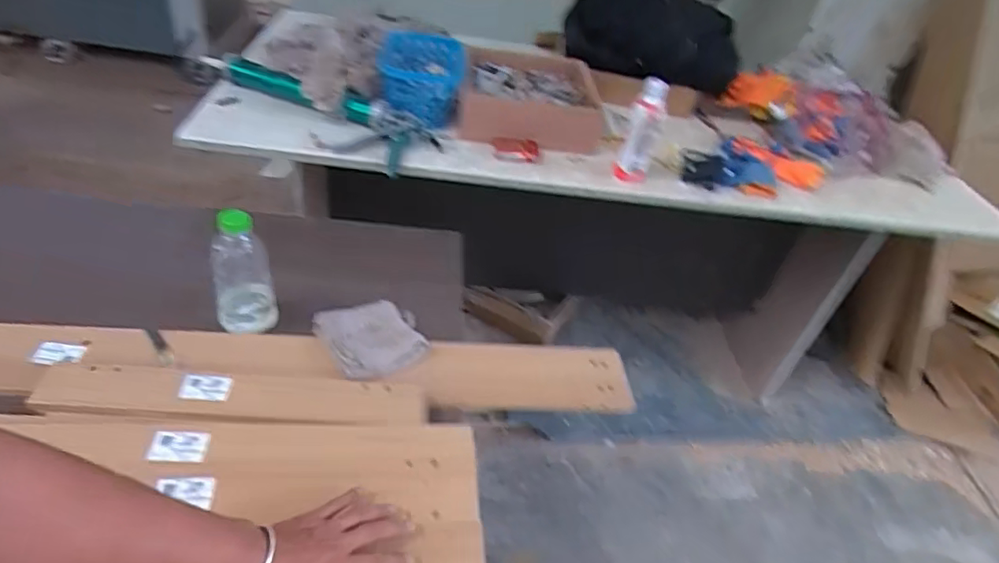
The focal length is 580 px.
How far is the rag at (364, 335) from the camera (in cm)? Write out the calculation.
Opposite edges: (320, 339), (427, 340)
Real span ≈ 18.2 cm
Span in pixels = sqrt((427 - 320)^2 + (340 - 339)^2) = 107 px
Distance = focal length * real span / span in pixels = 580 * 18.2 / 107 = 98.7 cm
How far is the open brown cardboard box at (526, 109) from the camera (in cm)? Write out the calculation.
Opposite edges: (459, 95), (603, 113)
Real span ≈ 33.4 cm
Span in pixels = sqrt((603 - 459)^2 + (113 - 95)^2) = 145 px
Distance = focal length * real span / span in pixels = 580 * 33.4 / 145 = 133.6 cm
